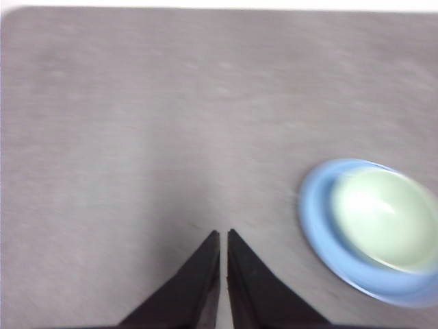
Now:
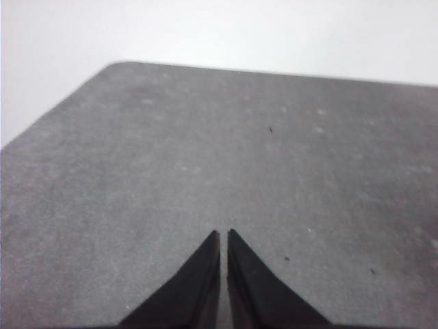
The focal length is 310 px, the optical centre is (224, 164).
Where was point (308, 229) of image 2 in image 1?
[212, 198]
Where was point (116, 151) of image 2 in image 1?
[47, 147]
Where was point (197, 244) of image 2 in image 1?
[135, 227]
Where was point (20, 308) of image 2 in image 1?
[26, 302]
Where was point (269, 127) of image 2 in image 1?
[180, 91]
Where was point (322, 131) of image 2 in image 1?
[226, 89]
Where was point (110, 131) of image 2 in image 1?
[34, 124]
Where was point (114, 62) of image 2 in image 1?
[5, 14]
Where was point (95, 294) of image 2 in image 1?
[73, 280]
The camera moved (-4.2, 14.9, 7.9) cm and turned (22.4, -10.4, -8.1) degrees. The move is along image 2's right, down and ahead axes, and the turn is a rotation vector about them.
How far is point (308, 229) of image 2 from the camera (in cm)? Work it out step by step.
Same point in image 1: (212, 198)
Lens distortion: small
Corrected for the turn = (212, 198) rotated by (-22.4, 10.4, 8.1) degrees = (256, 336)
Parallax in y = 336 − 229 = 107 px
Pixels from centre = 336 − 164 = 172 px
Depth = (focal length × move down − pixels from centre × move ahead) / parallax = (310 × 14.9 − 172 × 7.9) / 107 = (4619 − 1358.8) / 107 = 3260.2 / 107 = 30.5 cm
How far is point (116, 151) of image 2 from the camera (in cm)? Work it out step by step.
Same point in image 1: (47, 147)
Lens distortion: small
Corrected for the turn = (47, 147) rotated by (-22.4, 10.4, 8.1) degrees = (106, 248)
Parallax in y = 248 − 151 = 97 px
Pixels from centre = 248 − 164 = 84 px
Depth = (focal length × move down − pixels from centre × move ahead) / parallax = (310 × 14.9 − 84 × 7.9) / 97 = (4619 − 663.6) / 97 = 3955.4 / 97 = 40.8 cm
